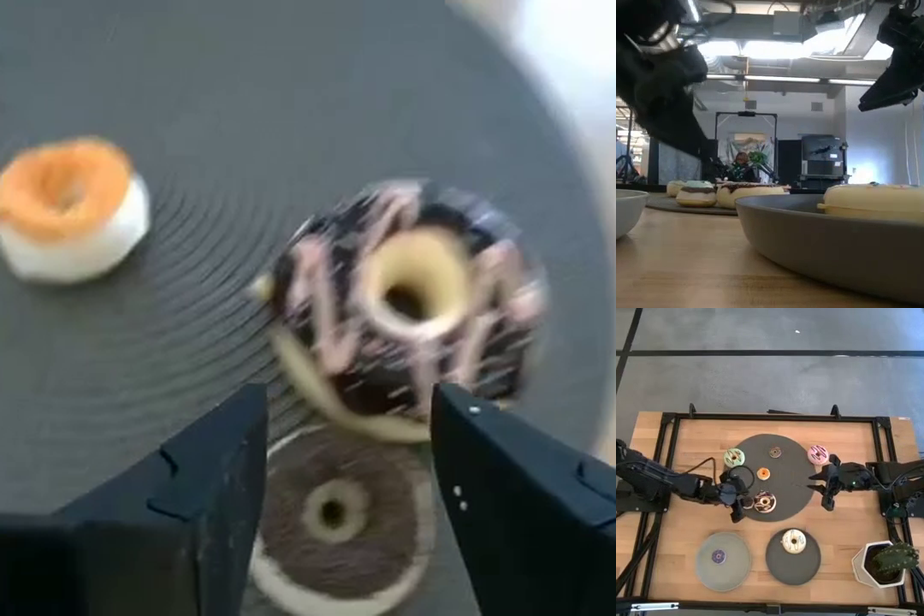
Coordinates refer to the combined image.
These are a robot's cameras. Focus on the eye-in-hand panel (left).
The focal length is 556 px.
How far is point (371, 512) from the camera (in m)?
0.155
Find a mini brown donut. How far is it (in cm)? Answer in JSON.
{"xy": [336, 512], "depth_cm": 15.5}
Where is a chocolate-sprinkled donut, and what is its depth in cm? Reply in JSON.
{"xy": [406, 320], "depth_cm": 15.6}
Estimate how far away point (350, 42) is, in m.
0.249
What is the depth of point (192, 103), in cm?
22.7
